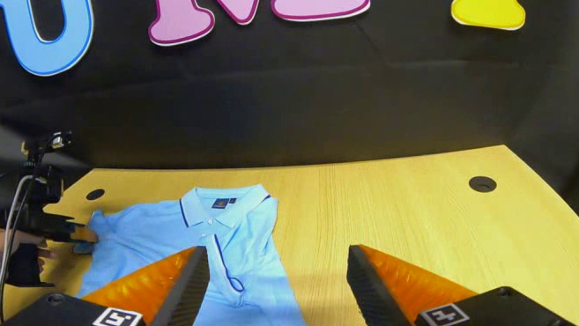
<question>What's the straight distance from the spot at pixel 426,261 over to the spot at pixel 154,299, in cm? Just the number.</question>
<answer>31.5</answer>
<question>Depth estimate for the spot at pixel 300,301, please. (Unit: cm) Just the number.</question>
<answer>28.6</answer>
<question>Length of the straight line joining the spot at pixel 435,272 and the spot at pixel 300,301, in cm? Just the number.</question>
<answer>16.0</answer>
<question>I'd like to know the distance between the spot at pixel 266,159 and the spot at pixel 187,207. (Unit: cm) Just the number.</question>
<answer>19.5</answer>
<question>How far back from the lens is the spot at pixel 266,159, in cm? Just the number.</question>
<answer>58.6</answer>
